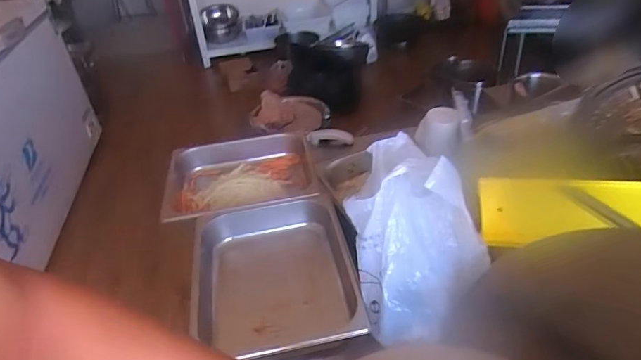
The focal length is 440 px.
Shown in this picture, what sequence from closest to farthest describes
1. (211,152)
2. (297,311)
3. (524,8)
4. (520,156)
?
(297,311)
(520,156)
(211,152)
(524,8)

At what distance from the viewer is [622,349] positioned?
51.4cm

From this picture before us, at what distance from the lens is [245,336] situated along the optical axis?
71.3 cm

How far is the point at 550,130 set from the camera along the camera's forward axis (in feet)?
2.537

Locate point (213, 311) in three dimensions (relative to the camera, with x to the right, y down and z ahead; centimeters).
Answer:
(-18.3, 22.5, 75.6)

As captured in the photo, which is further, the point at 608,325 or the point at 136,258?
the point at 136,258

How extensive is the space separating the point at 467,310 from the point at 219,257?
0.454m

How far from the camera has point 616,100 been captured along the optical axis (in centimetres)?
69.2

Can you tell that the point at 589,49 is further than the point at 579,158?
Yes

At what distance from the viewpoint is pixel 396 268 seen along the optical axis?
1.997 feet

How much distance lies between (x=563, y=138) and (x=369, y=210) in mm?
395

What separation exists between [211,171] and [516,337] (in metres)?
0.741

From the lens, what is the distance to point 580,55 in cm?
213.9

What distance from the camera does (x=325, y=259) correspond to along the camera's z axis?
817 mm

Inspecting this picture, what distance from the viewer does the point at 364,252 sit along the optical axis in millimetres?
639

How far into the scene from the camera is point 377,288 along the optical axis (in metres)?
0.652

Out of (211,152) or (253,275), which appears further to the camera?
(211,152)

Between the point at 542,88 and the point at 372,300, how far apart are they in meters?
0.803

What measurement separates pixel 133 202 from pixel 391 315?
1.709m

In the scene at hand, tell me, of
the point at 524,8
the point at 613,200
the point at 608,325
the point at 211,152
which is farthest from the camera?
the point at 524,8

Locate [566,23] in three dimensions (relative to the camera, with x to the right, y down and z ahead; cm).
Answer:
(117.4, -74.7, 210.7)

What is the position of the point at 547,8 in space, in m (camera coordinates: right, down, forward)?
(0.953, -0.722, 1.853)

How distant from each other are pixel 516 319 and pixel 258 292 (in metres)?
0.410
